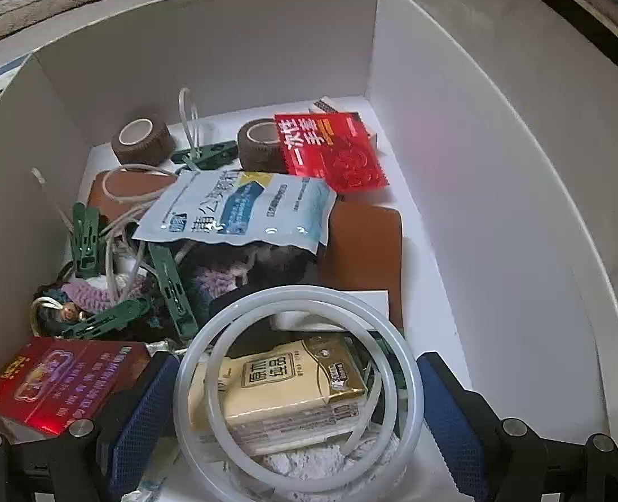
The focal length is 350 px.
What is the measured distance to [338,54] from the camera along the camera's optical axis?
228mm

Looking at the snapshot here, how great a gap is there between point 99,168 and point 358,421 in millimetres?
262

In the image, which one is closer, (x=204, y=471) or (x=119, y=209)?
(x=204, y=471)

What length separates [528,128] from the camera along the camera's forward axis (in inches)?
4.10

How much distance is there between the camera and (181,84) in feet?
0.744

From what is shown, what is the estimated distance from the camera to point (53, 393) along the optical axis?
10.1cm

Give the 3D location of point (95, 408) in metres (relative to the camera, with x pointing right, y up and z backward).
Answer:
(-0.073, -0.053, -0.094)

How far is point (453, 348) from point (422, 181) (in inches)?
4.04

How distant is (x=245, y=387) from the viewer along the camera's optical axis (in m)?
0.126

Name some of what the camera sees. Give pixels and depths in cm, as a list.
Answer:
- yellow tissue pack [290,392]: 12.0 cm
- pale blue pouch [239,209]: 16.6 cm
- red packet [332,153]: 21.0 cm

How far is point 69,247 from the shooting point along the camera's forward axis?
0.690 feet

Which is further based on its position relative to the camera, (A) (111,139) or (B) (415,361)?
(A) (111,139)

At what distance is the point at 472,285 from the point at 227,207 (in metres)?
0.130

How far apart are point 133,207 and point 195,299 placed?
7.1 centimetres

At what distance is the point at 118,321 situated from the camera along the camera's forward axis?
14.4 centimetres

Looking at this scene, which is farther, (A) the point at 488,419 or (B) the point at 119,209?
(B) the point at 119,209

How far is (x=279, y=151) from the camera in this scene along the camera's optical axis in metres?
0.206

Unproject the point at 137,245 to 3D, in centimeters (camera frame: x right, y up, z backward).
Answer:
(-9.1, 0.4, -17.0)
